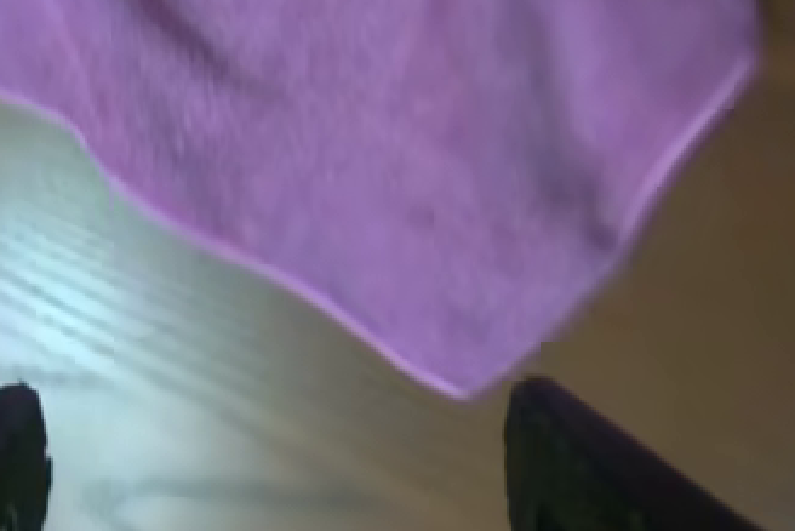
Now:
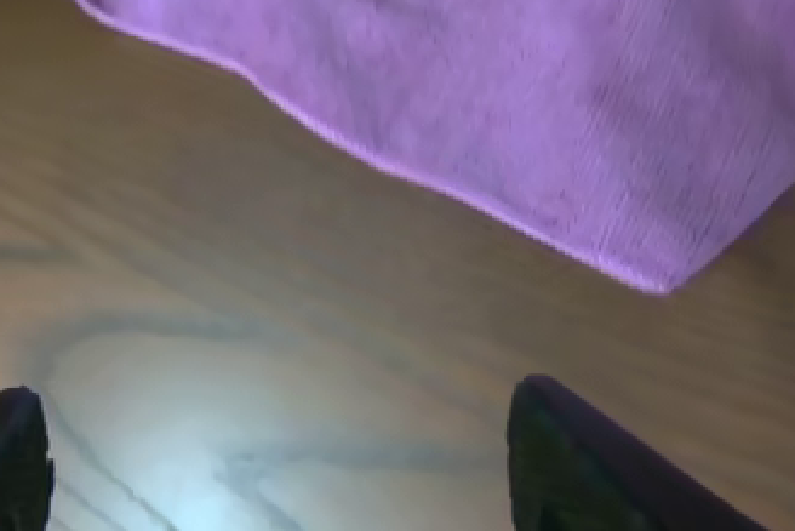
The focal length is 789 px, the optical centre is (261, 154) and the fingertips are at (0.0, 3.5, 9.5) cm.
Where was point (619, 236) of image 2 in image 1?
[436, 356]
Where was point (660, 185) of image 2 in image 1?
[479, 314]
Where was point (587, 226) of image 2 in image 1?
[410, 340]
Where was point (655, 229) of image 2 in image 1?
[467, 353]
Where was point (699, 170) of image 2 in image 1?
[514, 301]
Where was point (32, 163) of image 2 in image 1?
out of view
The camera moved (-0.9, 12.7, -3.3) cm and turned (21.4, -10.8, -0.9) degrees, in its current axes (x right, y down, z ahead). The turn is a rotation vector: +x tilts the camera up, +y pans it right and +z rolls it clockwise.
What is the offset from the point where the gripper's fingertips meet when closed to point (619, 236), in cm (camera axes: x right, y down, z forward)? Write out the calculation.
Match in image 1: (436, 356)
Lens distortion: small
Corrected for the turn = (436, 356) rotated by (-21.4, 10.8, 0.9) degrees = (651, 759)
Parallax in y = 759 - 236 = 523 px
Pixels from centre = 759 - 154 = 605 px
Depth = (focal length * move down - pixels from centre * move ahead) / parallax = (789 * 12.7 - 605 * (-3.3)) / 523 = (10020.3 - (-1996.5)) / 523 = 12016.8 / 523 = 23.0 cm
Right of the camera = (x - centre x) * depth / focal length = (619 - 261) * 23.0 / 789 = 10.4 cm
Down from the camera = (y - centre y) * depth / focal length = (236 - 154) * 23.0 / 789 = 2.4 cm
Offset = (right, down, depth) - fingertips = (10.4, 2.4, 23.0) - (0.0, 3.5, 9.5) = (10.4, -1.1, 13.5) cm
Between the fingers? no
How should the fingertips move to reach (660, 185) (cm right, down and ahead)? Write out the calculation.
Match in image 1: (479, 314)
Lens distortion: small
Corrected for the turn = (479, 314) rotated by (-21.4, 10.8, 0.9) degrees = (702, 702)
Parallax in y = 702 - 185 = 517 px
Pixels from centre = 702 - 154 = 548 px
Depth = (focal length * move down - pixels from centre * move ahead) / parallax = (789 * 12.7 - 548 * (-3.3)) / 517 = (10020.3 - (-1808.4)) / 517 = 11828.7 / 517 = 22.9 cm
Right of the camera = (x - centre x) * depth / focal length = (660 - 261) * 22.9 / 789 = 11.6 cm
Down from the camera = (y - centre y) * depth / focal length = (185 - 154) * 22.9 / 789 = 0.9 cm
Offset = (right, down, depth) - fingertips = (11.6, 0.9, 22.9) - (0.0, 3.5, 9.5) = (11.6, -2.6, 13.4) cm
Between the fingers? no
